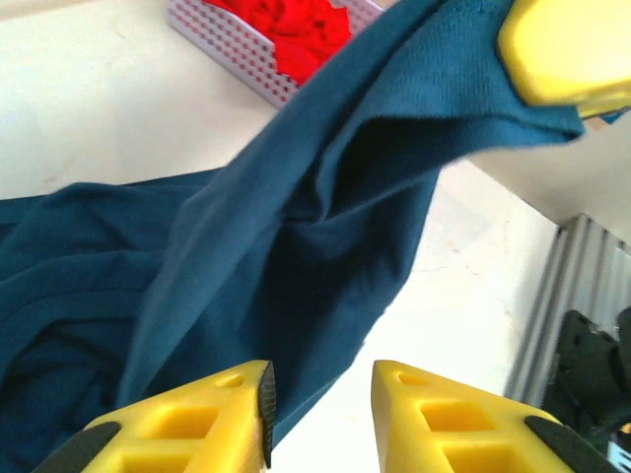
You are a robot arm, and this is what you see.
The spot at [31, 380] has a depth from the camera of 23.5cm.
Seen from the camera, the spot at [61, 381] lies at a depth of 24.4cm.
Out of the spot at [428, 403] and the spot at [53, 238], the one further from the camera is the spot at [53, 238].
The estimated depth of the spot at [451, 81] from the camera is 7.2cm.
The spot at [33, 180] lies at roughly 35.7cm from the camera.
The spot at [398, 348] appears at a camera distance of 37.9cm.
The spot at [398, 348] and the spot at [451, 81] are 34.1cm apart.
